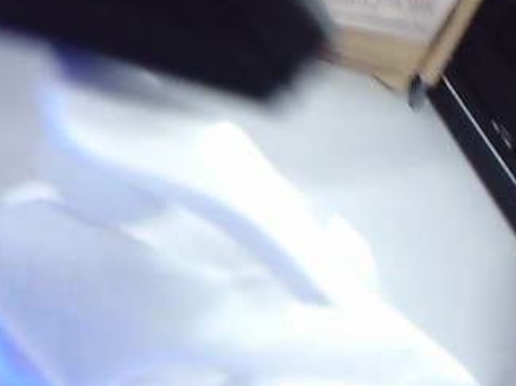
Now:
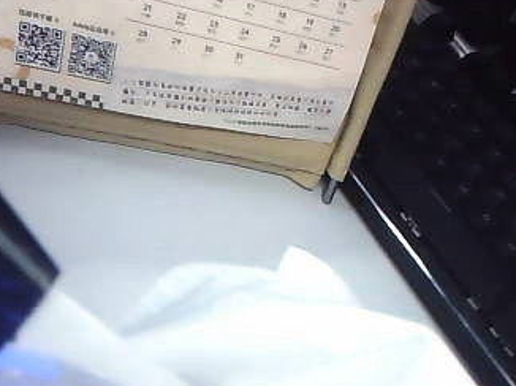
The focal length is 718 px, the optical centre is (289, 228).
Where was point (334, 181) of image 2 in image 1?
[424, 84]
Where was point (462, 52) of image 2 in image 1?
out of view
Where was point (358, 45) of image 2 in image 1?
out of view
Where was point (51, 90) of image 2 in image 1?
out of view
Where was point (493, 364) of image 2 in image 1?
out of view
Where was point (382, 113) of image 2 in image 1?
[480, 15]
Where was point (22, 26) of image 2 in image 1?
out of view
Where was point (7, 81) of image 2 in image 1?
out of view
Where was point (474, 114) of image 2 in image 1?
out of view
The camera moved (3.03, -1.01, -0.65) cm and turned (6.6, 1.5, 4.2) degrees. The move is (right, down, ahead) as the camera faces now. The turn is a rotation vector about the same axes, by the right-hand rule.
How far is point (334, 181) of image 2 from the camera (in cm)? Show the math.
In image 1: (424, 84)
Lens distortion: small
Without the rotation = (424, 84) rotated by (-6.6, -1.5, -4.2) degrees = (395, 160)
Parallax in x = 395 - 334 = 61 px
Pixels from centre = 395 - 289 = 106 px
Depth = (focal length * move right - pixels from centre * move ahead) / parallax = (718 * 3.03 - 106 * (-0.65)) / 61 = (2175.54 - (-68.9)) / 61 = 2244.44 / 61 = 36.8 cm
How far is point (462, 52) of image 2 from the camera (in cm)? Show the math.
In image 1: out of view, so can't triangulate
Depth by eye ≈ 45.1 cm
